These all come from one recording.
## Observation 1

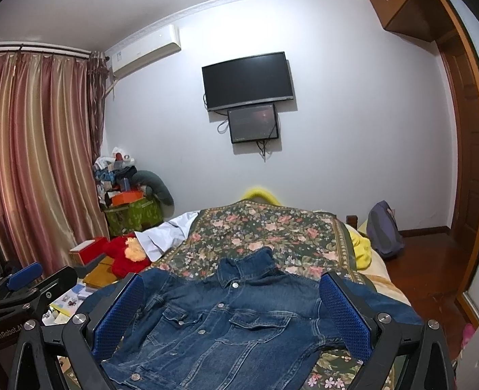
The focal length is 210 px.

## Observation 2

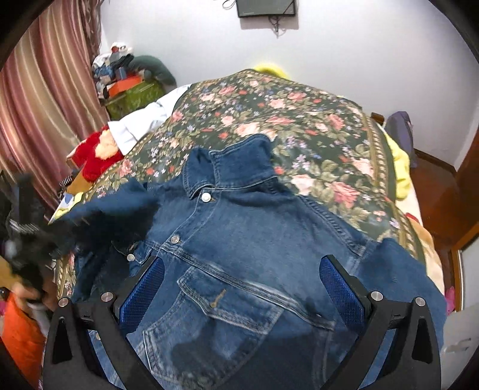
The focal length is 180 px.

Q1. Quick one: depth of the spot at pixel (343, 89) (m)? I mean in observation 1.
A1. Depth: 1.45 meters.

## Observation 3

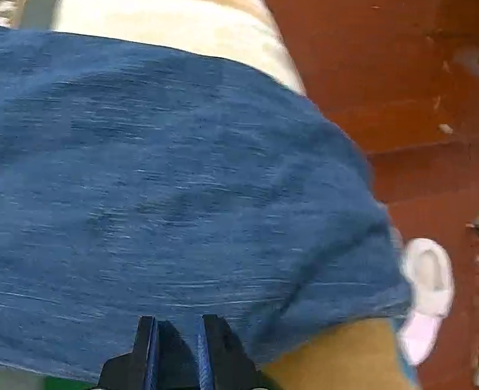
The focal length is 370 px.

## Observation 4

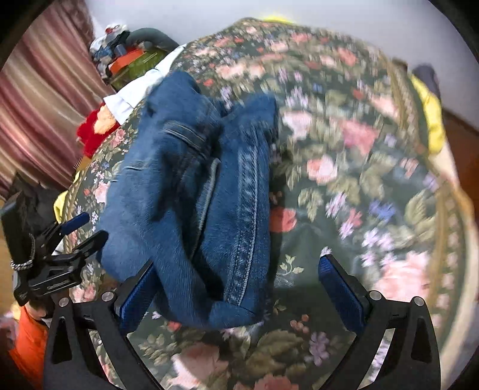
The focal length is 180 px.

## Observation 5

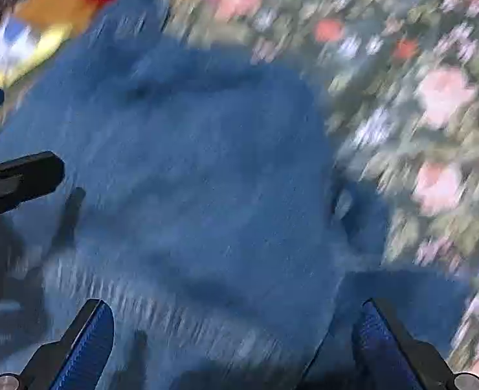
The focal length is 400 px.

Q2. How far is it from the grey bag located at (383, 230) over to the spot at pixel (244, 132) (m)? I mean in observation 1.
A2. Straight line: 1.41 meters.

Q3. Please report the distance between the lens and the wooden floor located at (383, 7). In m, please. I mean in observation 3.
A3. Depth: 0.98 meters.

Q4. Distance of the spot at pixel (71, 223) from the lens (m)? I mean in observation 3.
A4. I'd estimate 0.13 meters.

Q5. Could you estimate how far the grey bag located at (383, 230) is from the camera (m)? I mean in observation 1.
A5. It's about 1.38 meters away.

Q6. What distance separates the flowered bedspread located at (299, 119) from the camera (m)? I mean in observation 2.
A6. 0.39 meters.

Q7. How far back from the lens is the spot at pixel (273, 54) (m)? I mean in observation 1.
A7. Maybe 1.46 meters.

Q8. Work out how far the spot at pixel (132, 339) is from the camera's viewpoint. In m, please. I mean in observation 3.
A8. Approximately 0.12 meters.

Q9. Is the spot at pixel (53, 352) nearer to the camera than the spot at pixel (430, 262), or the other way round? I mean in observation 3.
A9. The spot at pixel (53, 352) is closer.

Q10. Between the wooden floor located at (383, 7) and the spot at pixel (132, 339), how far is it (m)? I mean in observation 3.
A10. It comes to 1.19 meters.

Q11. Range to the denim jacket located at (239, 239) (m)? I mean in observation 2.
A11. Somewhere near 0.26 meters.

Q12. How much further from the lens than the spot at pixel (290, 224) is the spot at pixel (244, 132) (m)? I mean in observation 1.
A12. My estimate is 0.75 meters.

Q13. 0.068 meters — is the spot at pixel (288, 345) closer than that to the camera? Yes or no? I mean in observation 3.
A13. No.

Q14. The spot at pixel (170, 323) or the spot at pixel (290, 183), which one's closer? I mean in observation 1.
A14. It looks like the spot at pixel (170, 323) is nearer.

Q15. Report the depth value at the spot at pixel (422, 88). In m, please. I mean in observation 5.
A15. It's 0.26 meters away.

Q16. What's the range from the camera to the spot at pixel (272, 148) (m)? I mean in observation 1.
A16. The camera is 1.74 meters from the spot at pixel (272, 148).

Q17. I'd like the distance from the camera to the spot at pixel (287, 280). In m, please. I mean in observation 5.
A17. Estimated at 0.13 meters.

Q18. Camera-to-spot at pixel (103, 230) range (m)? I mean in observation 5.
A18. I'd estimate 0.16 meters.

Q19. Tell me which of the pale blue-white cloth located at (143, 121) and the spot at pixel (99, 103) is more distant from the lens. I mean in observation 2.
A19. It's the spot at pixel (99, 103).

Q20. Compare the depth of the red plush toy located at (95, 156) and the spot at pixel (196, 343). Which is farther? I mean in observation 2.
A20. Farther: the red plush toy located at (95, 156)

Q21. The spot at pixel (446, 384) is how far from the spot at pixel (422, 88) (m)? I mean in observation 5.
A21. Approximately 0.24 meters.

